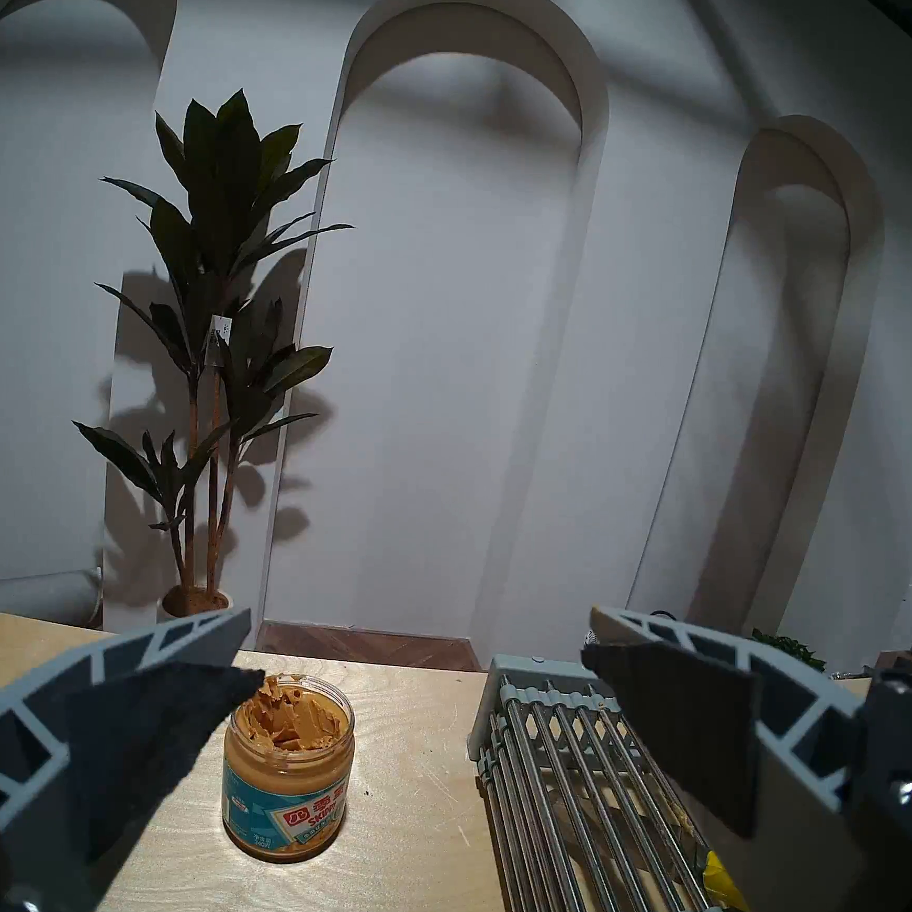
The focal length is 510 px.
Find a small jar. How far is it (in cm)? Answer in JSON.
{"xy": [285, 798], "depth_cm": 25.4}
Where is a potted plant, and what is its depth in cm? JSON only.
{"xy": [234, 174], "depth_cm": 104.0}
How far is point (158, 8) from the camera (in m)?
1.268
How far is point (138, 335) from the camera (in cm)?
135.2
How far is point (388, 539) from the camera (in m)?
1.832
